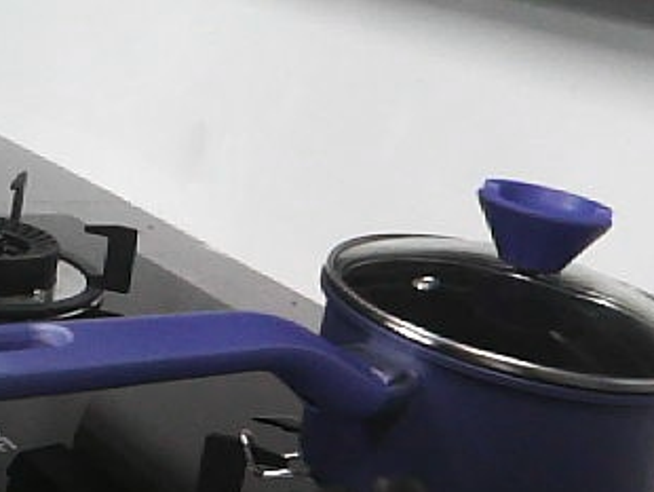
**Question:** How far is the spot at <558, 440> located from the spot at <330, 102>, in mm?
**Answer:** It comes to 559 mm.

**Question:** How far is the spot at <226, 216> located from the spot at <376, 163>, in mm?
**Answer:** It comes to 198 mm.

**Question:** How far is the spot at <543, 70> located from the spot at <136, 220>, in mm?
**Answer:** It comes to 463 mm.

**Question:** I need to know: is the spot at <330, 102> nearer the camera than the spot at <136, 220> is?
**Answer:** Yes.

